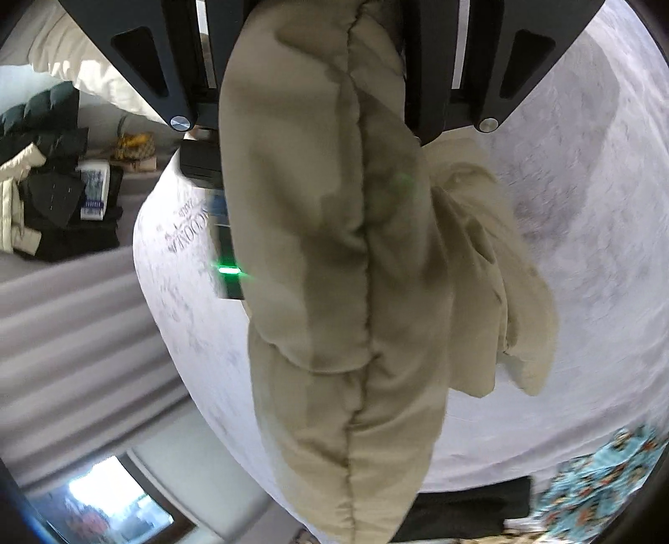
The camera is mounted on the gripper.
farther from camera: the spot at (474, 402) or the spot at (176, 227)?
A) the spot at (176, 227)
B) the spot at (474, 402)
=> A)
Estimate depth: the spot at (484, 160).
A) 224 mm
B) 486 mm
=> A)
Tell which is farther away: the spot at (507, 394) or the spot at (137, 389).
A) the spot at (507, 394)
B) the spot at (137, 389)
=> B)
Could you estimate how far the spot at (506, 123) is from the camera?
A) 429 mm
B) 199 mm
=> B)
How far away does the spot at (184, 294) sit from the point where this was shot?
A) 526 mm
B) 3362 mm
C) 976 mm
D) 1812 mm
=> A)
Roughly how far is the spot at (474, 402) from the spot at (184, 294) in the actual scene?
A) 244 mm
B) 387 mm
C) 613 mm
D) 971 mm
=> C)
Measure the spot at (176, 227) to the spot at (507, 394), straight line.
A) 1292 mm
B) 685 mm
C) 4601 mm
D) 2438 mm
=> B)
